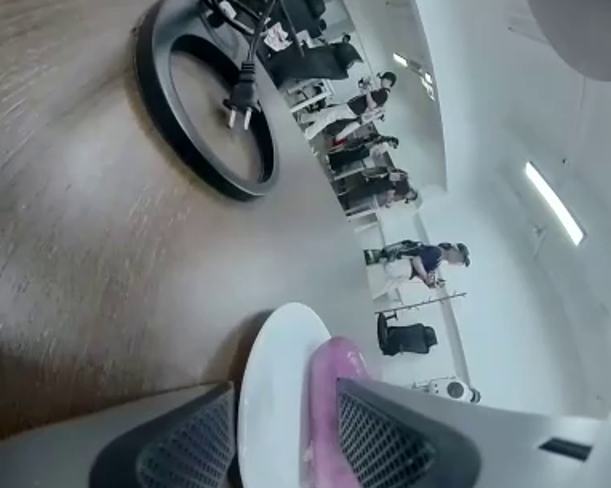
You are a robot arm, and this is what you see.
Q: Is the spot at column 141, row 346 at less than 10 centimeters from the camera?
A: yes
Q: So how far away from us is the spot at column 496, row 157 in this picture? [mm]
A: approx. 3613 millimeters
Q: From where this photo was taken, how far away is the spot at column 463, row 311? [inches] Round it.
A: approx. 126 inches
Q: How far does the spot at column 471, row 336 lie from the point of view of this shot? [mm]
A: approx. 2996 millimeters
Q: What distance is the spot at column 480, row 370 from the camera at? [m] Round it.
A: approx. 2.72 meters
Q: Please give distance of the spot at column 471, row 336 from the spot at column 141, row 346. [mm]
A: approx. 4020 millimeters
